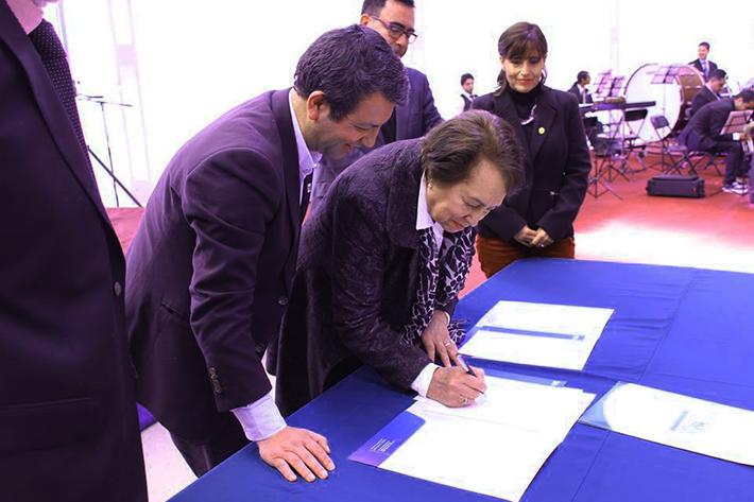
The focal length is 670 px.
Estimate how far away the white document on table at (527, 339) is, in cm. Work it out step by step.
Edges: (460, 352), (613, 310)
Actual span ≈ 37.9 cm
Span in pixels = √((613 − 460)² + (352 − 310)²) = 159 px
Depth = focal length × actual span / span in pixels = 670 × 37.9 / 159 = 159.7 cm
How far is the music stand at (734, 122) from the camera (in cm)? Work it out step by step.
Edges: (724, 123), (753, 123)
Actual span ≈ 32.7 cm
Span in pixels = 753 − 724 = 29 px
Depth = focal length × actual span / span in pixels = 670 × 32.7 / 29 = 755.5 cm
